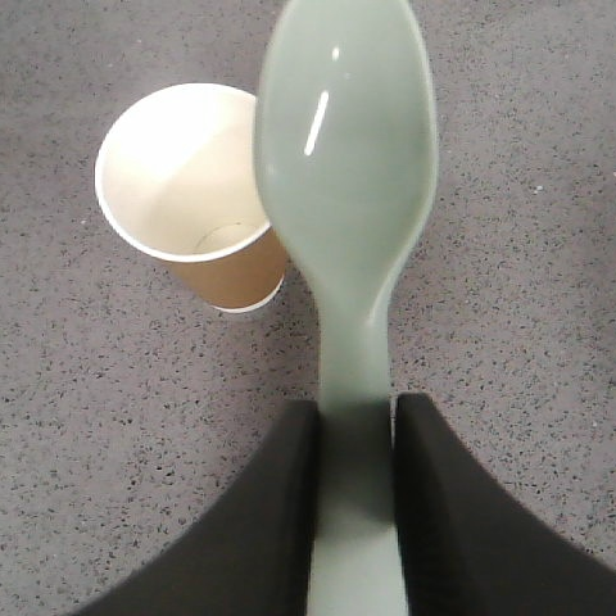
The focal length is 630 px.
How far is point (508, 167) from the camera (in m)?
0.430
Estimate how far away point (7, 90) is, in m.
0.447
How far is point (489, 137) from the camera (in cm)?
43.7
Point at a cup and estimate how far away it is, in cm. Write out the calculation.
Location: (177, 193)
Edges: (164, 89), (206, 300)
Apparent span = √((206 - 164)² + (300 - 89)²) = 215 px
Real span ≈ 11.0 cm
Depth = focal length · real span / apparent span = 630 · 11.0 / 215 = 32.2 cm
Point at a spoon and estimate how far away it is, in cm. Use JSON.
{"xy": [345, 112], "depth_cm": 14.6}
